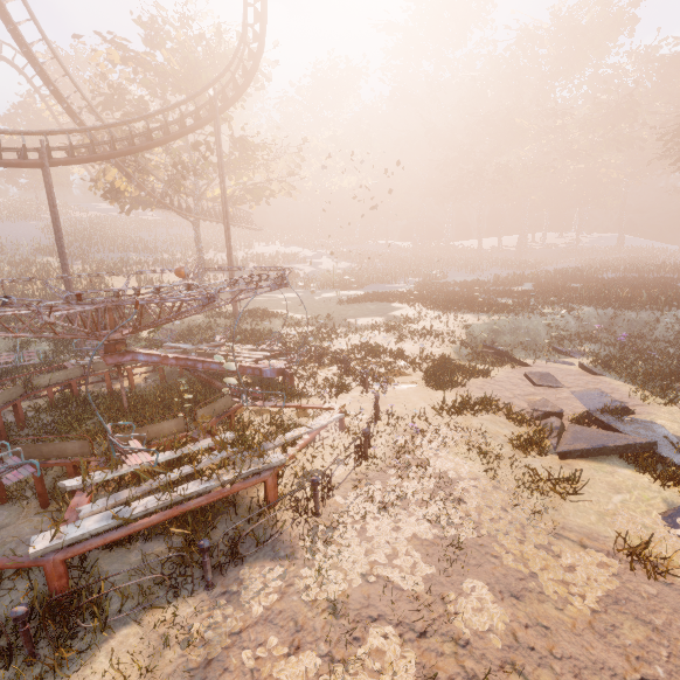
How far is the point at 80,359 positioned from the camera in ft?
46.3

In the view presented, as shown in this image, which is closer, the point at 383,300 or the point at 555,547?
the point at 555,547

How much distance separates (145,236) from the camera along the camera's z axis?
57111 millimetres

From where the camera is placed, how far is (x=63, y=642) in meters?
4.41

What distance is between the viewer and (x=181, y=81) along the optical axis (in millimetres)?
24395

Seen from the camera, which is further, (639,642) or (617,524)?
(617,524)

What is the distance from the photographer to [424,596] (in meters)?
4.96

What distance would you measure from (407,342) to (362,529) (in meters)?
12.1

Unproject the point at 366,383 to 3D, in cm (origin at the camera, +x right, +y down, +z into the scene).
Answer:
(82, 139, 1191)

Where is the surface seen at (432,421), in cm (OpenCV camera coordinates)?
(242, 213, 990)

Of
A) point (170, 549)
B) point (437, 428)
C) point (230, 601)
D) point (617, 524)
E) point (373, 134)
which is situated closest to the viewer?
point (230, 601)

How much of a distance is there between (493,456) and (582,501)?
175cm

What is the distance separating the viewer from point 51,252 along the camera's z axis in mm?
39549

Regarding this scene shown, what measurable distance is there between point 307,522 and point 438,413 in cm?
517

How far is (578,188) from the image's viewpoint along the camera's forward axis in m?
75.7

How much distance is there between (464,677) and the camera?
4.04 m

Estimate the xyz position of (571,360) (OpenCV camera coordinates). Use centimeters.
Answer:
(944, 83, 1558)

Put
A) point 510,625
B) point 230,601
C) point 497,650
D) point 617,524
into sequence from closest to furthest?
1. point 497,650
2. point 510,625
3. point 230,601
4. point 617,524

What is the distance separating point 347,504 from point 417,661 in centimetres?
275

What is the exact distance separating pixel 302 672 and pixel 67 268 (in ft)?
59.4

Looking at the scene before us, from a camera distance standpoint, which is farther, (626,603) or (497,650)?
(626,603)

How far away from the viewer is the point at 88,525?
5.31 metres

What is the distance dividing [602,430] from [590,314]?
14.0 m
